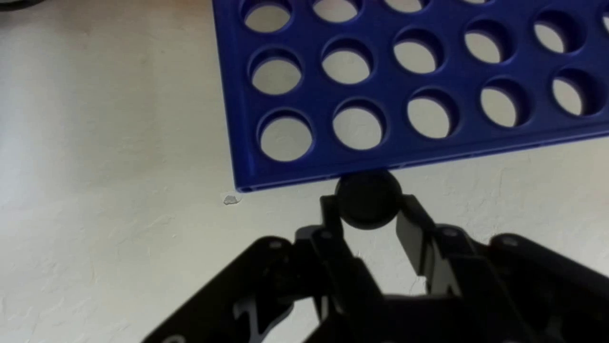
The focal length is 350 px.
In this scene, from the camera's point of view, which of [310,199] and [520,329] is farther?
[310,199]

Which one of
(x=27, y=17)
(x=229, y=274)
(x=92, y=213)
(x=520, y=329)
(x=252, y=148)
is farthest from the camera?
(x=27, y=17)

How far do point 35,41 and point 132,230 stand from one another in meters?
0.209

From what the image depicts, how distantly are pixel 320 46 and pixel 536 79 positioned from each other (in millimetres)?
104

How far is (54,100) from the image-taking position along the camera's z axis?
33.3 cm

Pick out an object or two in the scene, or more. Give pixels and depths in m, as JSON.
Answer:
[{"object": "blue grid", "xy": [389, 87], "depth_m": 0.162}]

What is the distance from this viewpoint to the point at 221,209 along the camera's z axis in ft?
1.087

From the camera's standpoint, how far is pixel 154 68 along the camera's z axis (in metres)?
0.349

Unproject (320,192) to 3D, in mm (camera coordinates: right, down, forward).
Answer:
(14, 19, 345)

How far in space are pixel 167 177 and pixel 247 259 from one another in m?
0.249

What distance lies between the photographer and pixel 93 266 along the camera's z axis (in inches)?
12.20

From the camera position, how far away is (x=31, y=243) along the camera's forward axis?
1.010 ft

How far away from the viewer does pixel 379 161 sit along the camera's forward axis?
155mm

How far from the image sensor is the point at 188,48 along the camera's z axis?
0.357m

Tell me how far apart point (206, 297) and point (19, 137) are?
33.7 cm

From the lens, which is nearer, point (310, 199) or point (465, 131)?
point (465, 131)

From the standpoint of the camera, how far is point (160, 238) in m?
0.320

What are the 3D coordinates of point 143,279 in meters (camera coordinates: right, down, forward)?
(-0.145, 0.094, 0.312)
